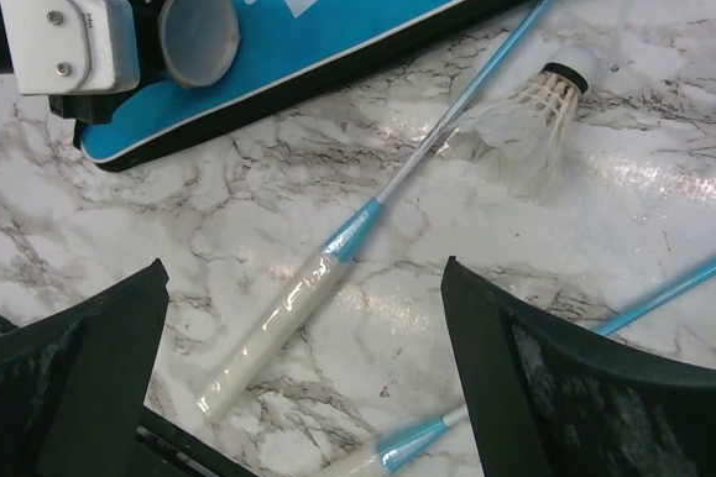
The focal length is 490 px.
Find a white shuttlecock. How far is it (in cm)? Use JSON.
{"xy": [511, 135], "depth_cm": 23.9}
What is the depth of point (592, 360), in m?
0.073
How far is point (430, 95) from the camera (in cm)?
31.1
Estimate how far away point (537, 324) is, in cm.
9.3
